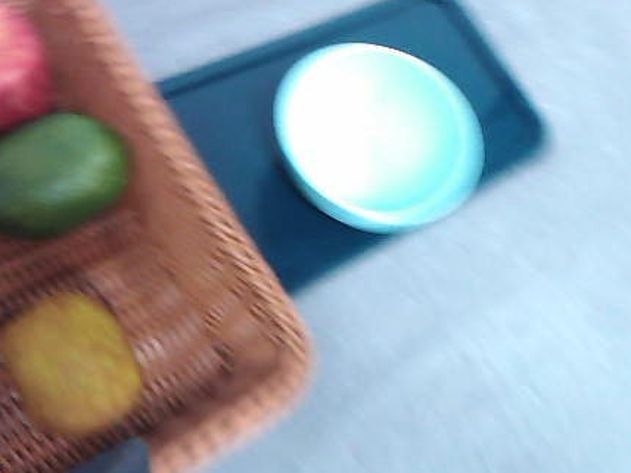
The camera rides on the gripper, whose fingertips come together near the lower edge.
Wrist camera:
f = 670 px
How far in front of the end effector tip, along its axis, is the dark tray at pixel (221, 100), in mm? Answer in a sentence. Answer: The axial distance from the jaws to the dark tray at pixel (221, 100) is 356 millimetres.
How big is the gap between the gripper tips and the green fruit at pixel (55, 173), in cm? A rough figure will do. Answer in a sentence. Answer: From the end effector fingertips to the green fruit at pixel (55, 173) it is 29 centimetres.
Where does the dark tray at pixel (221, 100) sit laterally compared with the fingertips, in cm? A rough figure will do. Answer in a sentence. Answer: The TCP must translate sideways to align with the dark tray at pixel (221, 100), by 12 centimetres left.
